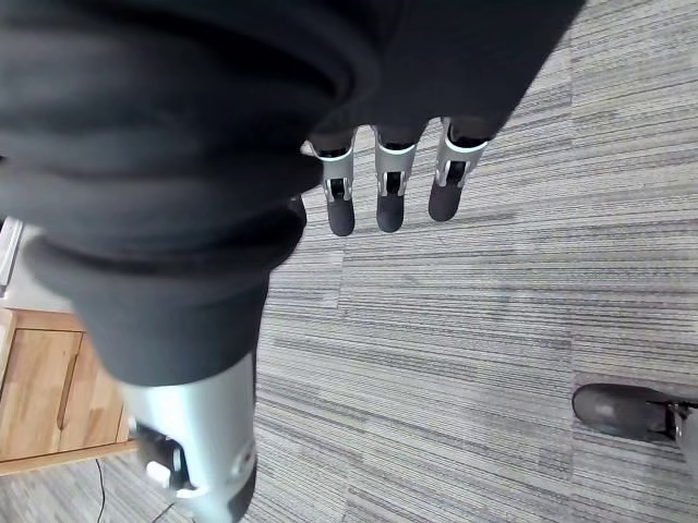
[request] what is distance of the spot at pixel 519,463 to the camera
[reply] 19.7 in
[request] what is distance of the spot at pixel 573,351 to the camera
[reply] 19.0 in
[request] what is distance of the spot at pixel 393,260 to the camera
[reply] 25.7 in
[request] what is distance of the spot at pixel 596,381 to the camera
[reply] 18.4 in
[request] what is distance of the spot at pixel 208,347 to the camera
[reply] 2.8 in
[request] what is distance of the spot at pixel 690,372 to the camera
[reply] 16.4 in
